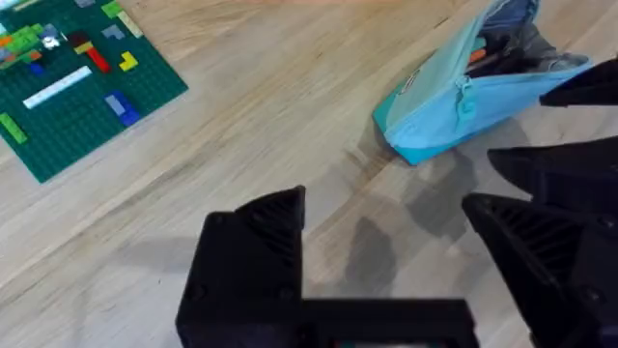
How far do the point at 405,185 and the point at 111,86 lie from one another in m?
0.321

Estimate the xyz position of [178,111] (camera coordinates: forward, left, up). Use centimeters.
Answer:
(36.1, 13.1, 6.8)

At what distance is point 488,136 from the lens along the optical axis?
1.395 ft

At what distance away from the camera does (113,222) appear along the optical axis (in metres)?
0.322

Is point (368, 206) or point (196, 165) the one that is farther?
point (368, 206)

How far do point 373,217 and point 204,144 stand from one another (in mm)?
190

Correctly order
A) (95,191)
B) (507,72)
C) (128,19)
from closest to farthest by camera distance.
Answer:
1. (95,191)
2. (128,19)
3. (507,72)

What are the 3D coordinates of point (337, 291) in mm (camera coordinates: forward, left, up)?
(344, -31, -111)

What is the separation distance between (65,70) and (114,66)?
0.044 m

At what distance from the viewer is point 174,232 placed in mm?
330

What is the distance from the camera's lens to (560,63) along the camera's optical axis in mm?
396

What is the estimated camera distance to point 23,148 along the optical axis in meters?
0.322

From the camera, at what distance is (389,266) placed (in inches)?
14.19

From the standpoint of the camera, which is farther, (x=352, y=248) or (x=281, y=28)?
(x=281, y=28)

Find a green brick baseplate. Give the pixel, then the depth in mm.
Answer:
(67,82), 341 mm

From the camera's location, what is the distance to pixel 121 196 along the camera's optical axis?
32.9 cm

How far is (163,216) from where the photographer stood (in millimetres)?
332

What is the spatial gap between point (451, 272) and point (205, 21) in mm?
383
